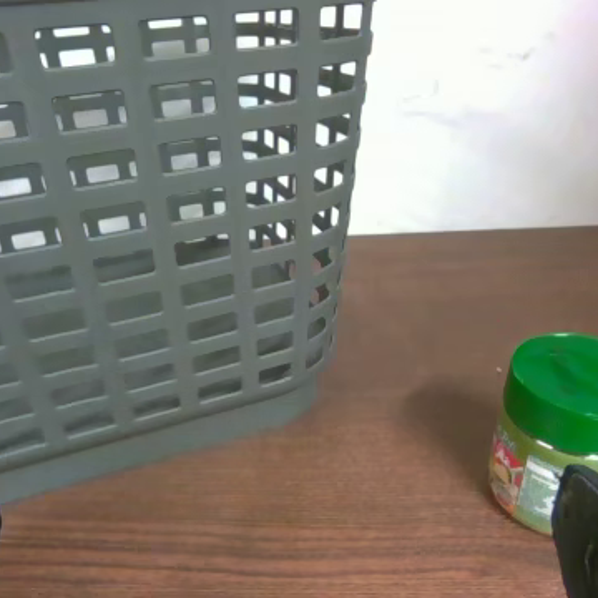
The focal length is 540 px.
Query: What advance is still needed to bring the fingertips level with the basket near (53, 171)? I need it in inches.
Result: about 5.4 in
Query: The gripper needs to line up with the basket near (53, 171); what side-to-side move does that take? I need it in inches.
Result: left by 3.5 in
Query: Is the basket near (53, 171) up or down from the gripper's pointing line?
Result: up
